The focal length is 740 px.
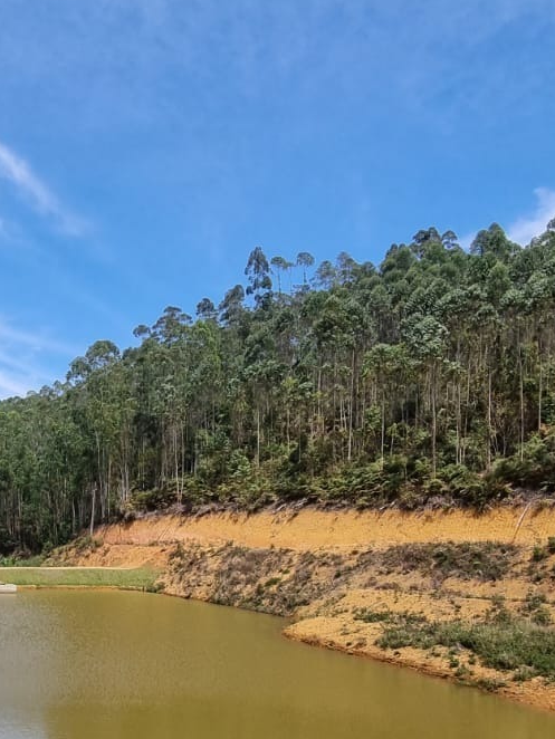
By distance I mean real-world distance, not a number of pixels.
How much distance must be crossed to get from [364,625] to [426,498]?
43.6 feet

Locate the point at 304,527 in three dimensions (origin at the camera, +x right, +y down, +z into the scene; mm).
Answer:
(1443, 9787, 44384)

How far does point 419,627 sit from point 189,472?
38.6m

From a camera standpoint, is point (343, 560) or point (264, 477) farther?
point (264, 477)

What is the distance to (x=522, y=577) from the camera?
96.8ft

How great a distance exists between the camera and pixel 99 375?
7091 centimetres

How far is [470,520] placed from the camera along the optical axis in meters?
37.6

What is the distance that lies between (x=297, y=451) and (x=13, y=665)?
117 feet

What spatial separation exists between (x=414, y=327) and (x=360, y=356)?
5.14 metres

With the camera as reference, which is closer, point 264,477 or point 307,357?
point 264,477

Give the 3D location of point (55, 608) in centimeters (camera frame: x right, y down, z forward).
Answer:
(-1148, 1247, 3548)

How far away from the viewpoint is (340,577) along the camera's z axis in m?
35.5

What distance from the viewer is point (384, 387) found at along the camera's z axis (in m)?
52.5

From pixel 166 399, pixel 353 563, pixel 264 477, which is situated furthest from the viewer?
pixel 166 399

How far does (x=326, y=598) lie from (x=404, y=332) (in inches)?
1369

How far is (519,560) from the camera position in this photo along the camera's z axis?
30773mm

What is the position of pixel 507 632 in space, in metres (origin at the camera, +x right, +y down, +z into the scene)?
(7.13, 8.50, 23.82)

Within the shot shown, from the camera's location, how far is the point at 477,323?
167 feet

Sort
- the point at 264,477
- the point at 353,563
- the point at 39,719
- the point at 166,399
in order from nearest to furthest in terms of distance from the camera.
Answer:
1. the point at 39,719
2. the point at 353,563
3. the point at 264,477
4. the point at 166,399

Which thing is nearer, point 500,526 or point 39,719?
point 39,719

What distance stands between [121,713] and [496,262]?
67213mm

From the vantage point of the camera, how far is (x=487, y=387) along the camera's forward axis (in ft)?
152

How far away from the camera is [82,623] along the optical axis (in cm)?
3109
